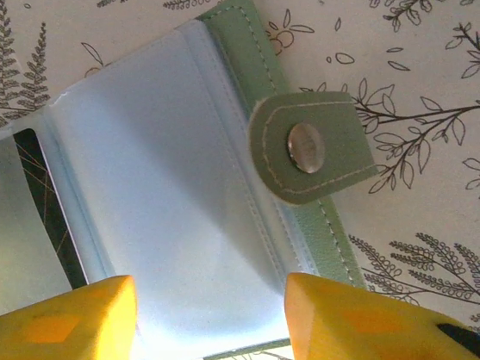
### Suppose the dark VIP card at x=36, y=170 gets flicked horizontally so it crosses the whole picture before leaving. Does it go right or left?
Right.

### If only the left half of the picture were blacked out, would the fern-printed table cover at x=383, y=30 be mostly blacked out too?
No.

